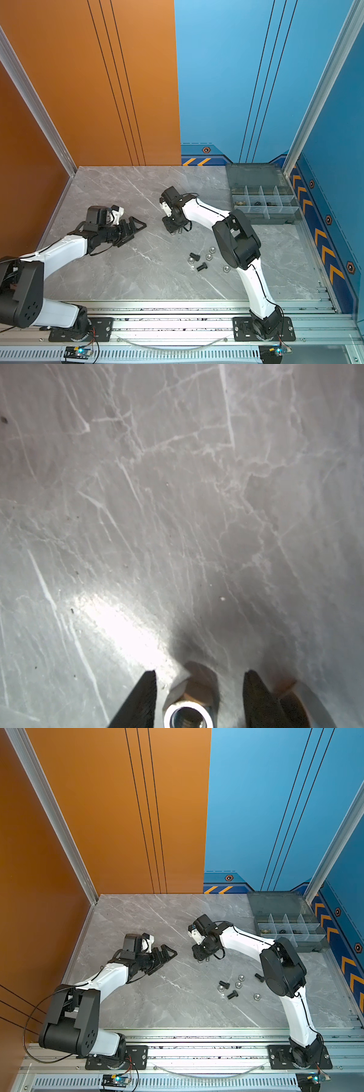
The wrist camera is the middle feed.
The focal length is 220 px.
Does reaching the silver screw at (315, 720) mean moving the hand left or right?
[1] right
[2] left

[1]

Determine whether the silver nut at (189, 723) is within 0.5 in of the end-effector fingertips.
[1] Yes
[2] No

[2]

